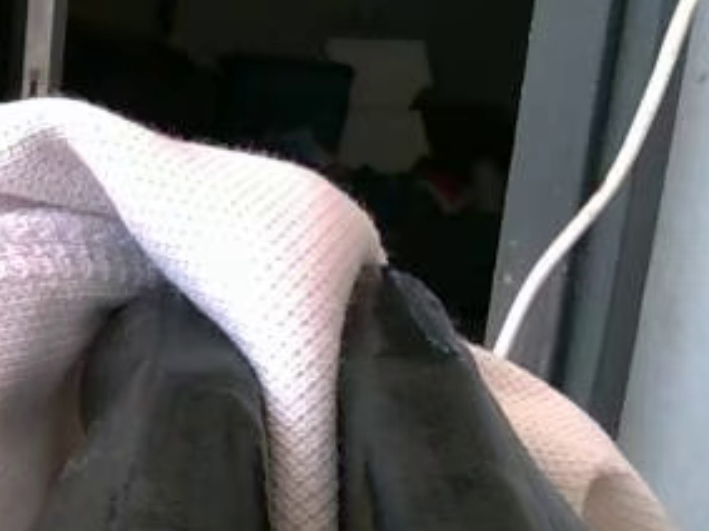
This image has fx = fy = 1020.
Roughly how far is pixel (x=331, y=419) from pixel (x=156, y=296) in the actual scene?
0.8 in
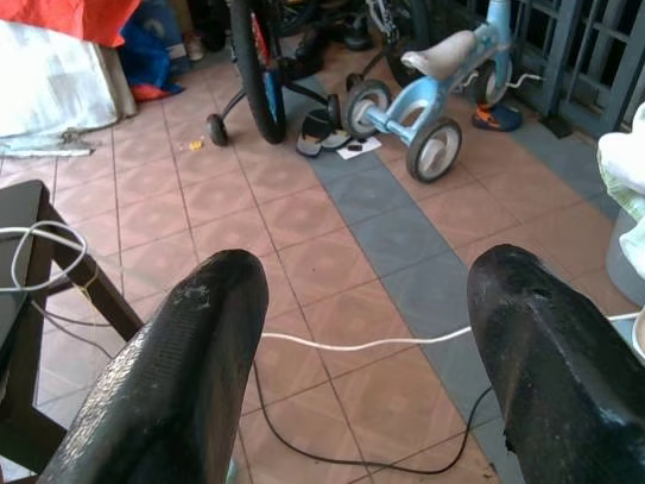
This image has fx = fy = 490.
Roughly how far is pixel (x=390, y=250) from pixel (x=389, y=281) in the actual scene?
3.5 in
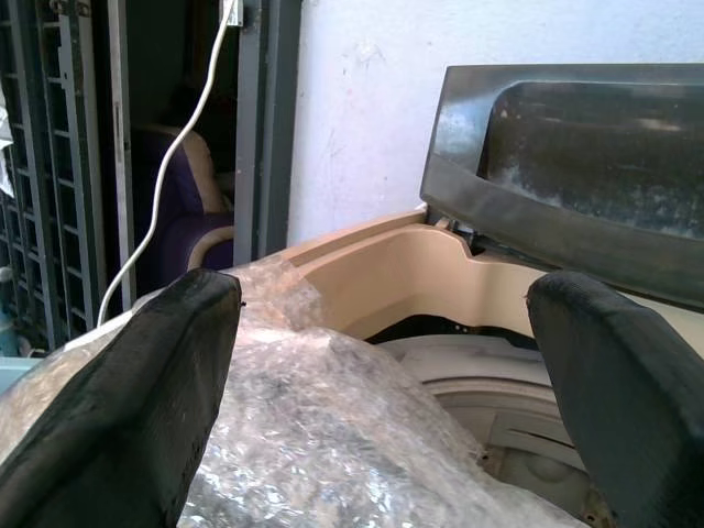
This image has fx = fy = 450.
Roughly how far is pixel (x=611, y=155) from pixel (x=427, y=286) in the actual scene?
7.9 in
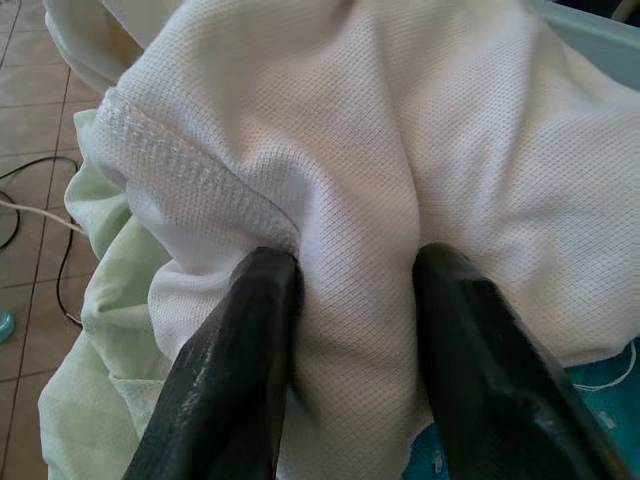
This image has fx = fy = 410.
Roughly how far is pixel (x=458, y=17) from pixel (x=272, y=196) in the actual scene?
2.8 in
